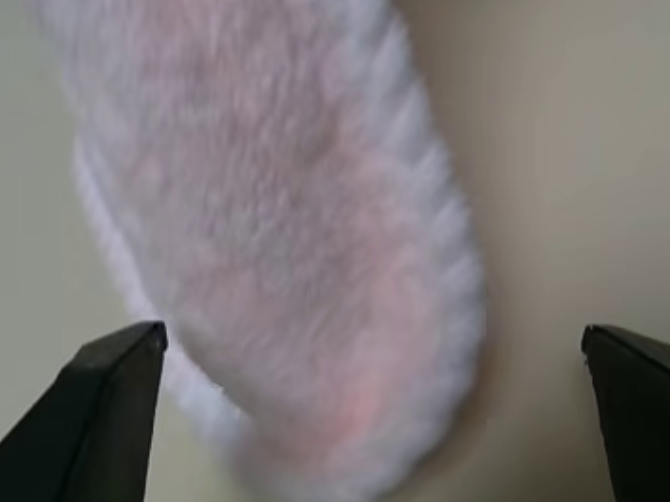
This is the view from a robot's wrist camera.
- Camera-to-surface at [55, 135] range?
- 27.0 cm.
- What is the direct line distance between the surface at [55, 135] and the surface at [640, 129]?
- 20.0 cm.
- The surface at [82, 292]: more than 50 cm from the lens or not? Return a boolean.
- False
